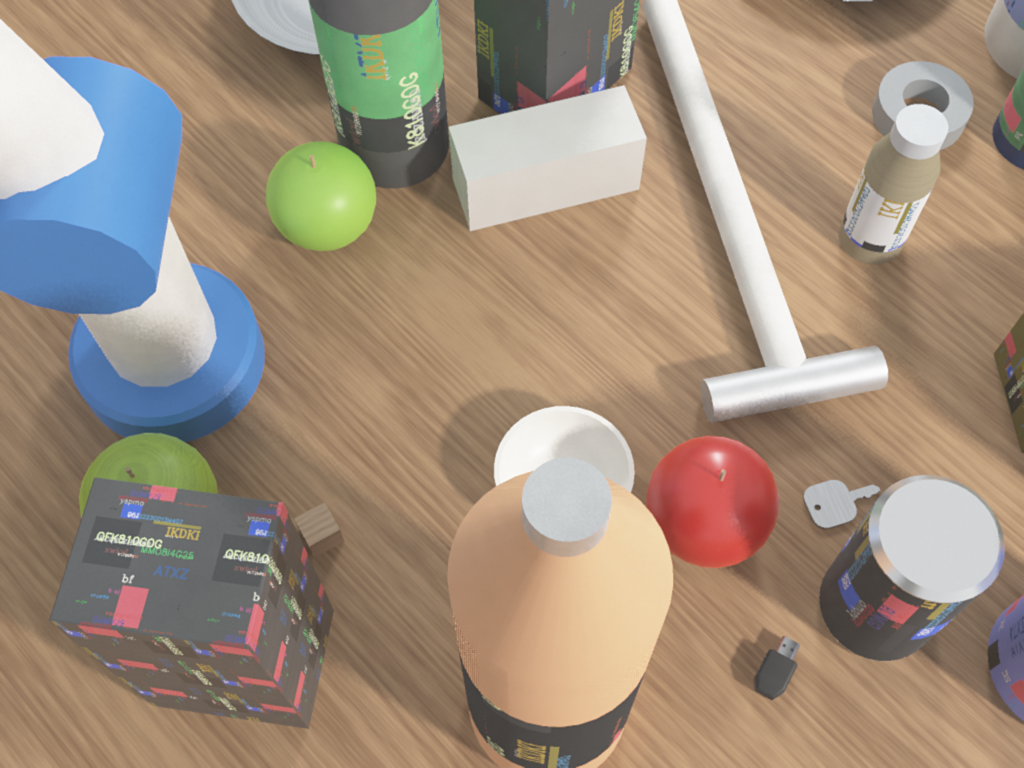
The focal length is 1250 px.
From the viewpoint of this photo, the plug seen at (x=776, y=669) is 69 centimeters away.
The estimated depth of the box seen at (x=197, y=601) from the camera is 54 centimeters.
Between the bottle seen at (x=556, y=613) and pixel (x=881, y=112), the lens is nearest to the bottle seen at (x=556, y=613).
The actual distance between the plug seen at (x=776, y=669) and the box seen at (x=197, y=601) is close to 32 centimeters.
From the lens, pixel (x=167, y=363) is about 72 centimeters away.
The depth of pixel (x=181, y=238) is 83 centimeters.
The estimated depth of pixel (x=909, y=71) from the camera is 87 centimeters.
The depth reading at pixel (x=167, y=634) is 54 centimeters.
